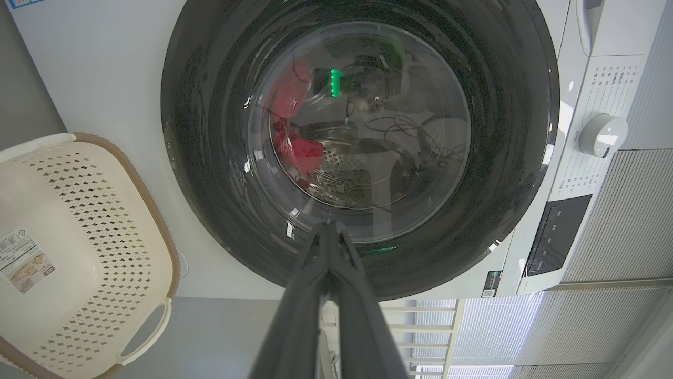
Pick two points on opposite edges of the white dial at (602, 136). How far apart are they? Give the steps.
Real size ≈ 5.1 cm
Opposite edges: (596, 156), (610, 115)
Apparent size = sqrt((610 - 596)^2 + (156 - 115)^2) = 43 px
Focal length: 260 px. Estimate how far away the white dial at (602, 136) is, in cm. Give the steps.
Depth = focal length * real size / apparent size = 260 * 5.1 / 43 = 30.8 cm
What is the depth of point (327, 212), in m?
0.421
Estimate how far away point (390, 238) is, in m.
0.378
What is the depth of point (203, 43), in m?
0.255
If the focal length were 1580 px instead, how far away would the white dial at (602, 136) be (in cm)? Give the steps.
Depth = focal length * real size / apparent size = 1580 * 5.1 / 43 = 187.4 cm
